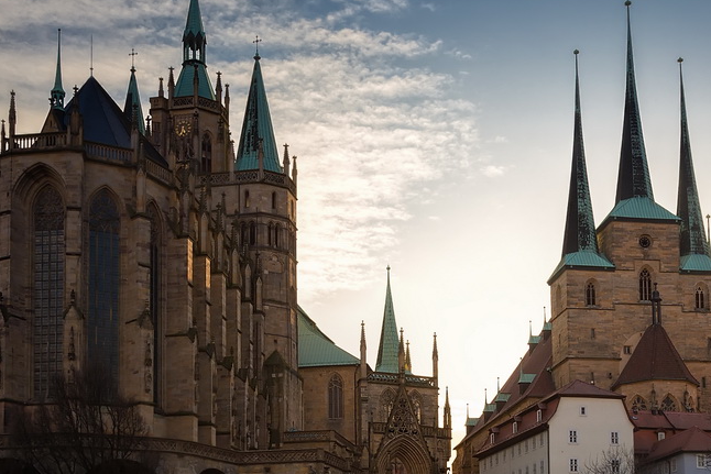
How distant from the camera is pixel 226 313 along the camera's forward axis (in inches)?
2903

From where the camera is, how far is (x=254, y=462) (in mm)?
62743

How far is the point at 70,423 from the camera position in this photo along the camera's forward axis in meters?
54.9

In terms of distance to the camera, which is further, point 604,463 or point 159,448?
point 604,463

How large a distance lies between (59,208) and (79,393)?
30.2 ft

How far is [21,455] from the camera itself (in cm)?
5592

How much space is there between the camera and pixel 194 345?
64.5 metres

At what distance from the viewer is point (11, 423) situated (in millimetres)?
58443

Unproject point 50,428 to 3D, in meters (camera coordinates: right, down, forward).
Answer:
(-12.45, 7.82, 56.14)

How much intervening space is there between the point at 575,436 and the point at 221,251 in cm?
2287

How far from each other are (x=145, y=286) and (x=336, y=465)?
1222 centimetres

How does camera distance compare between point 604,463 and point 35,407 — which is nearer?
point 35,407

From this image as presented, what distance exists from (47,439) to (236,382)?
679 inches

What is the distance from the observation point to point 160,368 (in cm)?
6434

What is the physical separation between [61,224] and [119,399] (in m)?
8.50

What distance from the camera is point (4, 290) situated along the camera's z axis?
59.8m

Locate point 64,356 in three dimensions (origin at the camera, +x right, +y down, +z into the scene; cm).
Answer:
(-1249, 516, 5922)

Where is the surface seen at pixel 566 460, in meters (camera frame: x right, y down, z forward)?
(12.06, 12.79, 77.64)

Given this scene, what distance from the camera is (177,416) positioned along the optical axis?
63155 millimetres

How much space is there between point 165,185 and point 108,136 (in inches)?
137
